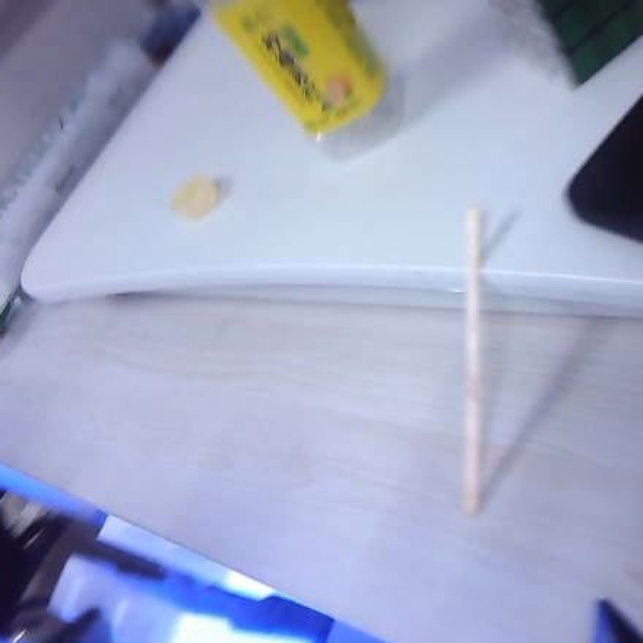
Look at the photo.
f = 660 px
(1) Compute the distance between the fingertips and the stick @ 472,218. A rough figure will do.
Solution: around 9 inches
